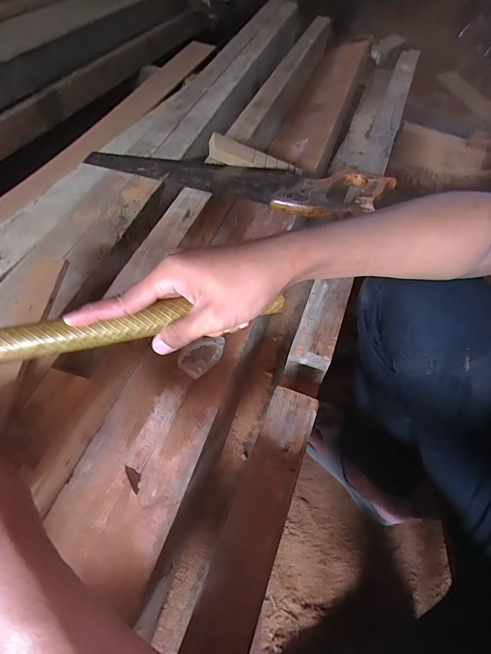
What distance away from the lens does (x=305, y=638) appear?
564 millimetres

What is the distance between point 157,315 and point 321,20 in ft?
4.339

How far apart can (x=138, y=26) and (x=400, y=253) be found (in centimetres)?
142.0

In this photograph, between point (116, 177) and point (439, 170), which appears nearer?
point (116, 177)

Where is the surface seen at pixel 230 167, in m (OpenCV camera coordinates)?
(-0.026, -0.274, 0.585)

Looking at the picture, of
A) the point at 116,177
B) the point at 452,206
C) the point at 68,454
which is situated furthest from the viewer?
the point at 116,177

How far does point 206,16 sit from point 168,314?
1.350m

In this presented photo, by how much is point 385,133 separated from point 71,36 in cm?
124.8

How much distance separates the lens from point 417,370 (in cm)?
40.1

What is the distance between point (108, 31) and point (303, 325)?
4.685 ft

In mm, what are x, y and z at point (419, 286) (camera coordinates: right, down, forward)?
(189, -44, 370)

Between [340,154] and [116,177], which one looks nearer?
[116,177]

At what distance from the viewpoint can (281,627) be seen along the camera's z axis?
0.572 meters

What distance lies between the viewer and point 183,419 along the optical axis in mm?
405

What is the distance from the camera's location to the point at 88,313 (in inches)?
10.17

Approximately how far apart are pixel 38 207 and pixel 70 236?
307 mm

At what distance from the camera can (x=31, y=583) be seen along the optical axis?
0.194 m

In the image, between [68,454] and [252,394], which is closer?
[68,454]

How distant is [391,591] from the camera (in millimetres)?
616

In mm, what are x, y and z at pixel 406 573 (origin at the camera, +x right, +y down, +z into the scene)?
(297, 455, 631)

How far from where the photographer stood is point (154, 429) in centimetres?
40.8

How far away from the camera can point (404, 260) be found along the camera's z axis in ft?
1.026

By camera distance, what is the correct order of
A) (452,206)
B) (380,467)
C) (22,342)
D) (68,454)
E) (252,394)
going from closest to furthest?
1. (22,342)
2. (452,206)
3. (68,454)
4. (252,394)
5. (380,467)
